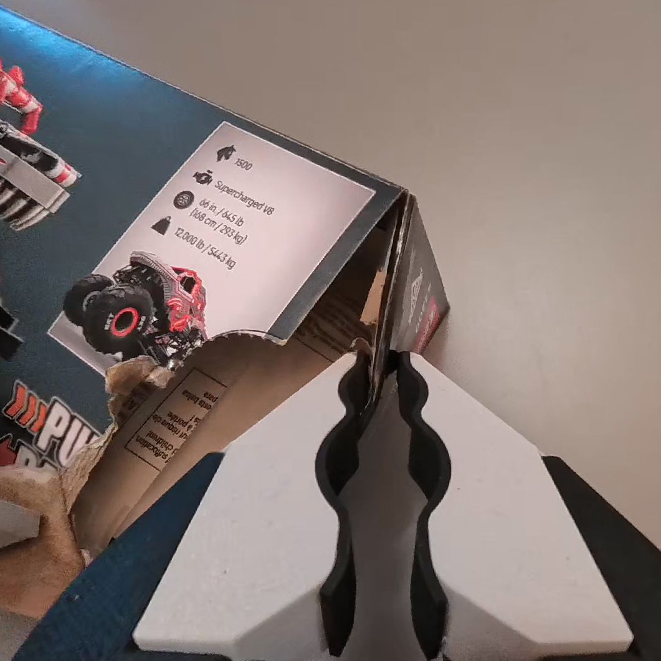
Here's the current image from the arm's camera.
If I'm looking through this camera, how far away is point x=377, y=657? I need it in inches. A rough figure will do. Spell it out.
seven inches

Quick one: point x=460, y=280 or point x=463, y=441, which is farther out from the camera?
point x=460, y=280

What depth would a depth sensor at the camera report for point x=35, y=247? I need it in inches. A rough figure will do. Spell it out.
seven inches

